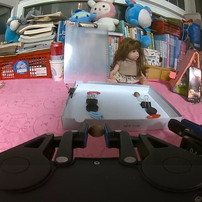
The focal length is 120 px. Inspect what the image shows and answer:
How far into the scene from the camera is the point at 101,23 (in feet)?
1.844

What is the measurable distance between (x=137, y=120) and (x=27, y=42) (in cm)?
59.8

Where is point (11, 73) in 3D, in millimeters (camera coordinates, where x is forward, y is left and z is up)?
(512, 513, 156)

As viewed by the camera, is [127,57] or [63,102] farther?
[127,57]

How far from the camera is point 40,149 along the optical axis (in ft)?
0.213

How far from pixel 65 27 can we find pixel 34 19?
193 mm

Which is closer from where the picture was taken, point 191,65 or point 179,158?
point 179,158

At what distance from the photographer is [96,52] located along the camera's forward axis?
54.0 centimetres

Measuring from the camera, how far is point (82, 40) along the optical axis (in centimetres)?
51.4

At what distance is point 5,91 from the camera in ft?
1.227

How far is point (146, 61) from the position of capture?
630 mm

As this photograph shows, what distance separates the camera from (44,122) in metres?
0.252

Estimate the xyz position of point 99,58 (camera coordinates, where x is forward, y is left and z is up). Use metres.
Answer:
(0.546, 0.008, 0.211)

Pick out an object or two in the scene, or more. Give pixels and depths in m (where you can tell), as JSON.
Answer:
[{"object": "clear clipboard", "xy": [85, 53]}, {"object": "blue clip", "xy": [96, 115], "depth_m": 0.279}, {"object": "black binder clip", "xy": [145, 103], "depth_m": 0.354}, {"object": "brown coin-like disc", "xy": [136, 94], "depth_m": 0.414}, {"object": "shallow white box", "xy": [128, 124], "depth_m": 0.242}, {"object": "doll", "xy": [128, 64], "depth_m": 0.543}]

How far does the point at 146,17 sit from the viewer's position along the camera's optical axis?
55.0cm

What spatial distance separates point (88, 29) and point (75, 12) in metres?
0.210

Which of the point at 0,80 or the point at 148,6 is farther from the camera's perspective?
the point at 148,6

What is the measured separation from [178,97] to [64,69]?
55.6 cm
